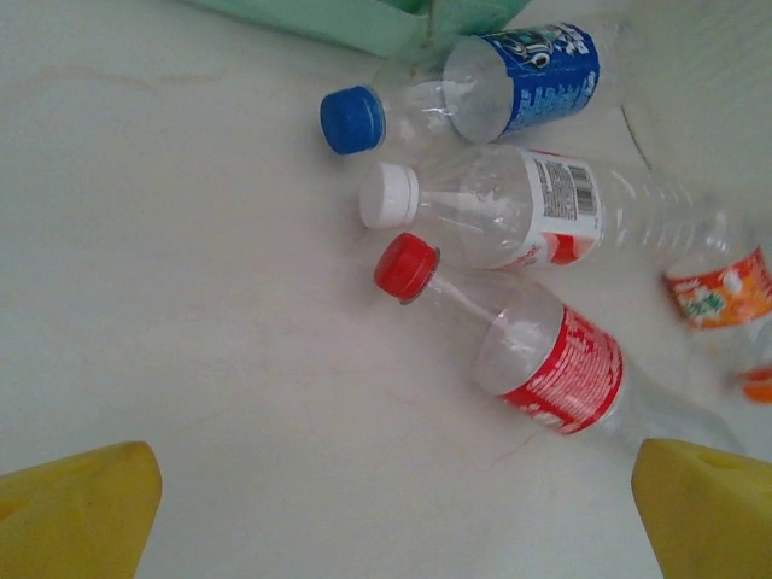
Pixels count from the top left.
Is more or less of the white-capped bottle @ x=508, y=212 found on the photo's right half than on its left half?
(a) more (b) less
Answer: a
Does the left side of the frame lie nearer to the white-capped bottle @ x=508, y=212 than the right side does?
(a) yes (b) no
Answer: b
